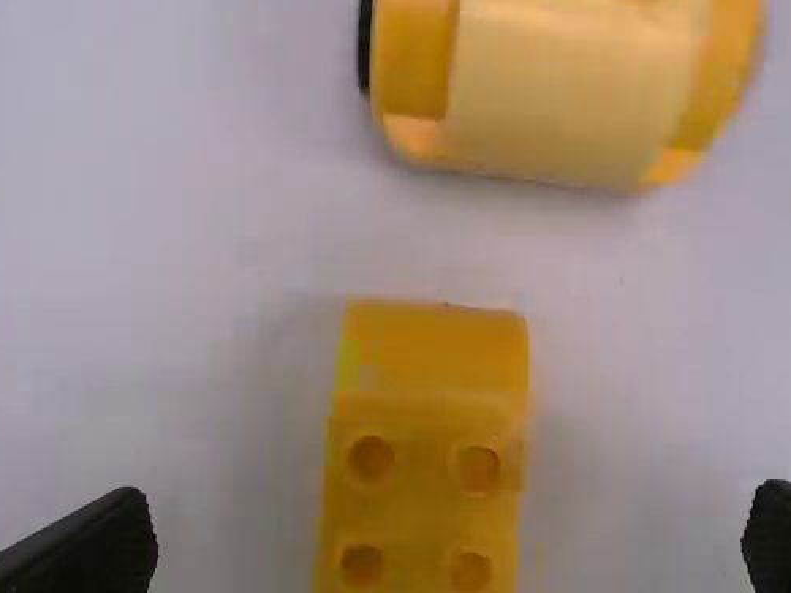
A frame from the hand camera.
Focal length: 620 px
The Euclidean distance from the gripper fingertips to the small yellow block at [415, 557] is 9 mm.
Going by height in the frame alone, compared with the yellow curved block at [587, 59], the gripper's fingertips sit lower.
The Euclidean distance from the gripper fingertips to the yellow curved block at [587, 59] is 69 mm.
